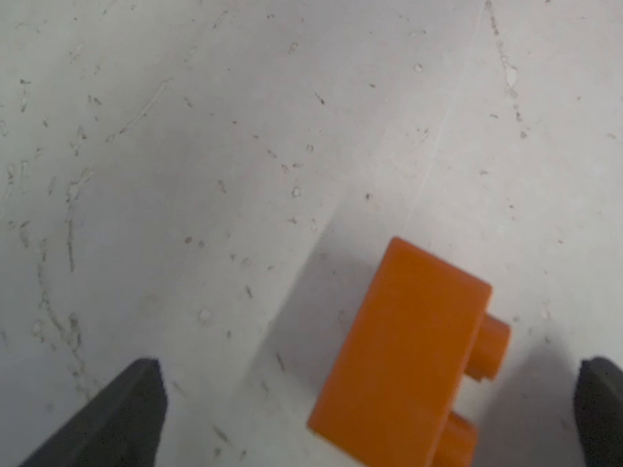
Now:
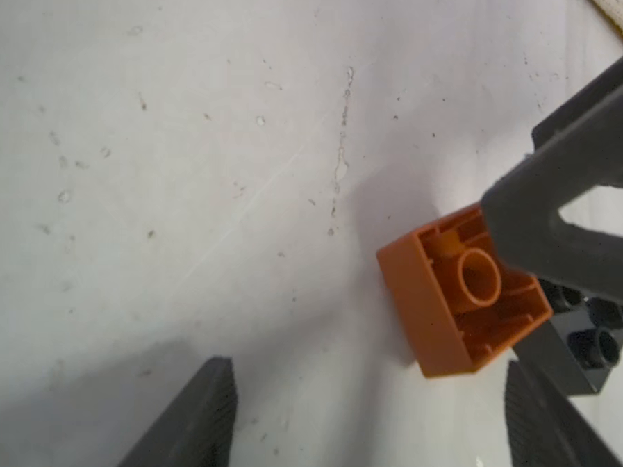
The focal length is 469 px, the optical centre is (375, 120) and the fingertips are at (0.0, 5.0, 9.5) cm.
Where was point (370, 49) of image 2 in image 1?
out of view
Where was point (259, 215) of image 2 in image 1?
[449, 146]
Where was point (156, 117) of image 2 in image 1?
[334, 104]
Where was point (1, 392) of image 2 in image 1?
[312, 343]
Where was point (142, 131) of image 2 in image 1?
[329, 120]
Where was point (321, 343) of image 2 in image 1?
[554, 236]
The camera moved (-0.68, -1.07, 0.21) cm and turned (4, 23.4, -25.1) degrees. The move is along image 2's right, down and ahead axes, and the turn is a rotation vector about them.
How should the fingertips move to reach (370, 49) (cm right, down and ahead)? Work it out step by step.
In image 1: out of view, so can't triangulate
Depth ≈ 16.5 cm
Right of the camera ≈ -0.2 cm
Down from the camera ≈ -2.3 cm
From the fingertips = (right, down, depth) − fingertips = (-0.2, -2.3, 16.5) − (0.0, 5.0, 9.5) = (-0.2, -7.3, 7.0) cm
Between the fingers? no
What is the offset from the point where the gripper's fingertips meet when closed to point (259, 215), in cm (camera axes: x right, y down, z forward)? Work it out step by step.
In image 1: (449, 146)
Lens distortion: small, but non-square pixels can throw off triangulation
Depth ≈ 12.0 cm
Right of the camera = (x − centre x) × depth / focal length = (259 − 375) × 12.0 / 469 = -3.0 cm
Down from the camera = (y − centre y) × depth / focal length = (215 − 120) × 12.0 / 469 = 2.4 cm
From the fingertips = (right, down, depth) − fingertips = (-3.0, 2.4, 12.0) − (0.0, 5.0, 9.5) = (-3.0, -2.6, 2.5) cm
Between the fingers? no
